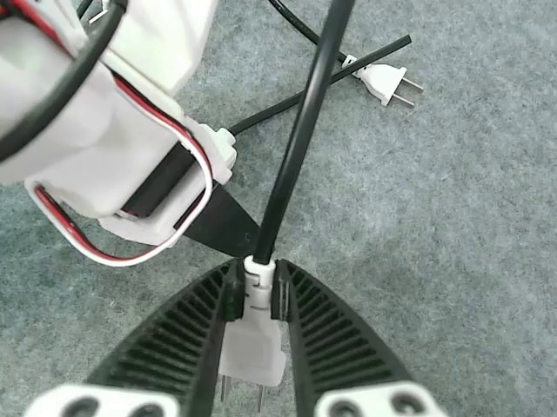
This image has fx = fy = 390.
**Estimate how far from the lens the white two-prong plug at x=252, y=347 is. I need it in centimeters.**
~14.1 cm

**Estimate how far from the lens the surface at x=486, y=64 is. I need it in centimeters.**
~27.3 cm

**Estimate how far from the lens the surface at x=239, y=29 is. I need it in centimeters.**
~25.5 cm

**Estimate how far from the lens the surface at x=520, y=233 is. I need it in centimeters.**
~25.2 cm

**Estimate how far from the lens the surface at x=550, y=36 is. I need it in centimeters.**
~28.4 cm

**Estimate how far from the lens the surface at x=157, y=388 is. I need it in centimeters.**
~8.0 cm

